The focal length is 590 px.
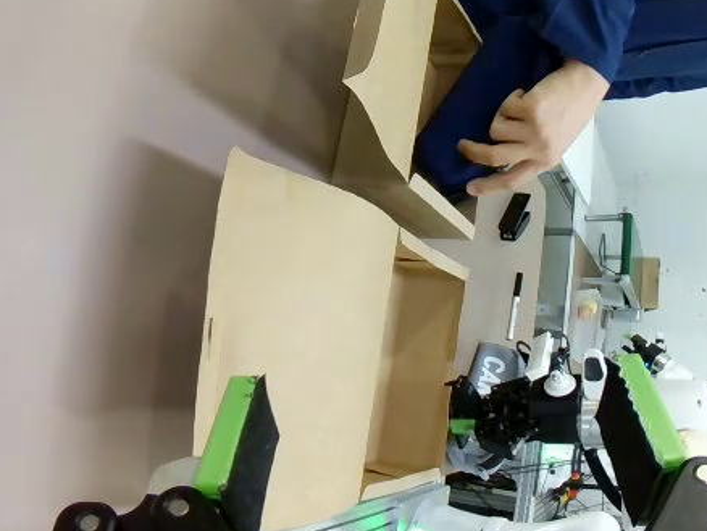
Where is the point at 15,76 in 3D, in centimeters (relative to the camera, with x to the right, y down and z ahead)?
(-20.0, -10.6, 29.0)

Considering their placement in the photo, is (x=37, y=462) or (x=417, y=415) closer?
(x=37, y=462)

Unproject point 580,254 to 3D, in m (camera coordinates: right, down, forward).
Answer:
(0.874, -0.038, 2.148)

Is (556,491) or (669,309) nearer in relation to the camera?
(556,491)

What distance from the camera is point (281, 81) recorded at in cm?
49.5

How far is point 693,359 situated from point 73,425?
355.0 centimetres

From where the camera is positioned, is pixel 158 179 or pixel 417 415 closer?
pixel 158 179

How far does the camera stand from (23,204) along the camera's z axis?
30.6 cm

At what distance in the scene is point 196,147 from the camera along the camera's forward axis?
1.378 feet

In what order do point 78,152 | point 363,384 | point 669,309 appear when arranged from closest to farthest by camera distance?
point 78,152
point 363,384
point 669,309

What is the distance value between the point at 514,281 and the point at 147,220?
82.6 cm

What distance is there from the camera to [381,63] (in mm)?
410

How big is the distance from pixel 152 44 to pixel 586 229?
2.152 m

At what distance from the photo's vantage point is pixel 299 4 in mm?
503

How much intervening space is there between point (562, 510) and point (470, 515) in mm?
1518

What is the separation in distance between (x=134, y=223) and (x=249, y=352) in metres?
0.118

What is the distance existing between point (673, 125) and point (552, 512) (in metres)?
2.192

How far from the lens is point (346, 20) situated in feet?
1.856

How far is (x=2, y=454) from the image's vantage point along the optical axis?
0.294m

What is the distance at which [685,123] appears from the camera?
2.843 metres

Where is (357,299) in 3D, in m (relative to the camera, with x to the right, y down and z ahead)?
(0.003, 0.026, 0.455)

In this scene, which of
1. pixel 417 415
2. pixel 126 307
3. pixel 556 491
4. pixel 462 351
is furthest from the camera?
pixel 556 491

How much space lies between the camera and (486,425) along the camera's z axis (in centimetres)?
72.6
